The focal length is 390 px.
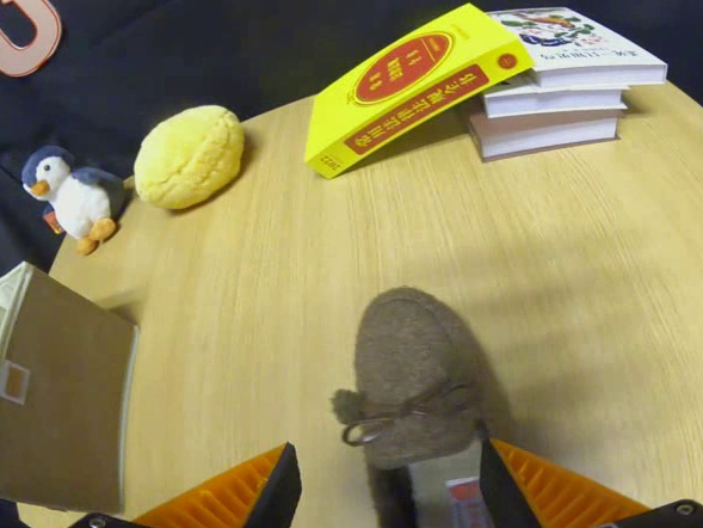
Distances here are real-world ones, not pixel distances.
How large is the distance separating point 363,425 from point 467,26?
0.44 metres

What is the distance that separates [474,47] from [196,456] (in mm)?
506

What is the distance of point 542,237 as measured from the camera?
0.29 m

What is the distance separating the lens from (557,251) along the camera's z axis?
280 millimetres

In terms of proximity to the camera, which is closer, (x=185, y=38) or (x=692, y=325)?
(x=692, y=325)

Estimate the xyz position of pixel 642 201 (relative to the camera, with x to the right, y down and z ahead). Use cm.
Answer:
(25.4, -7.0, 27.3)

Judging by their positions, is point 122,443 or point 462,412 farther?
point 122,443

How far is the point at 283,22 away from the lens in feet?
1.66

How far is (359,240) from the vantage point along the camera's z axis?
367mm

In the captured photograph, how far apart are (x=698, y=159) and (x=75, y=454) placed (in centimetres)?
71.3

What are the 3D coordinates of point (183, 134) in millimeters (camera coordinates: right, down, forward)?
(-217, -192, 446)

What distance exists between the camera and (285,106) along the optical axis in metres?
0.61

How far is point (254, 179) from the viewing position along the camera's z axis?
501 millimetres

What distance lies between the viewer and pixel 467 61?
29.9 cm

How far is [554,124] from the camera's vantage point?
1.068ft

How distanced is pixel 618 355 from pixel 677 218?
0.16 meters

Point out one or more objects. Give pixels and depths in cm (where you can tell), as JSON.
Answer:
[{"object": "storage box", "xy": [45, 409]}, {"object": "tabletop", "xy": [663, 300], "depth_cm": 21.8}, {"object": "penguin toy", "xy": [76, 192], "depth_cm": 53.3}, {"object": "yellow bun-shaped cushion", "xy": [191, 155], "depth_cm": 45.2}, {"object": "small bow", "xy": [386, 418], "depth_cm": 19.1}]

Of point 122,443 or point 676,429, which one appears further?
point 122,443
